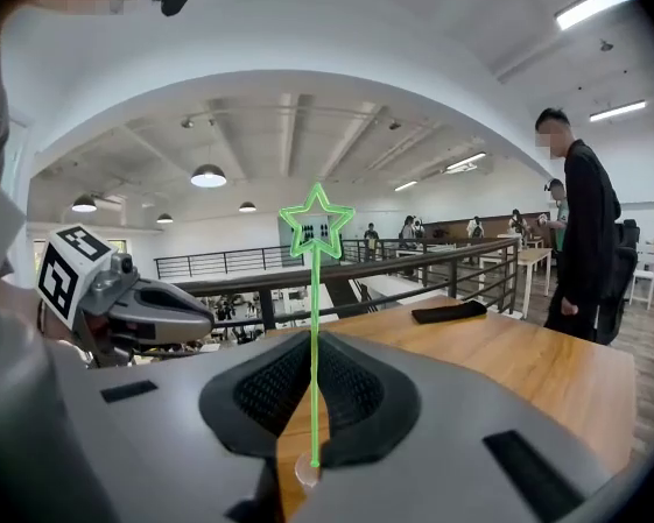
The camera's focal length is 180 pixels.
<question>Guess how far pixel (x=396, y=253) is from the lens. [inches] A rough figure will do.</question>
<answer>155 inches.</answer>
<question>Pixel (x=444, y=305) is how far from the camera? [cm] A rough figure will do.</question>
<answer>82 centimetres.</answer>
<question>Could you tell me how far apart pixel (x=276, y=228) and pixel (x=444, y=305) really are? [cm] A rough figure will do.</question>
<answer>610 centimetres.</answer>
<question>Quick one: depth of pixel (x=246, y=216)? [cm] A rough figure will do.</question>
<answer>585 centimetres.</answer>
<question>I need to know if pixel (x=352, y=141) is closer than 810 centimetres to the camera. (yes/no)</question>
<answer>Yes.</answer>
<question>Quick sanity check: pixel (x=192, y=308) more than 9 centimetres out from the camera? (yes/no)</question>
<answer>Yes.</answer>
